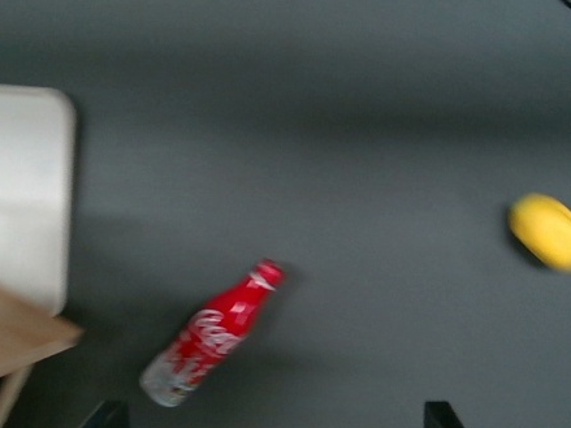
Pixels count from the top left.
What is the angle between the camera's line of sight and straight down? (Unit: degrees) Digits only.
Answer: 7
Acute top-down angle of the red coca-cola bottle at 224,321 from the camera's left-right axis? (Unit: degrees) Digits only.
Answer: 47
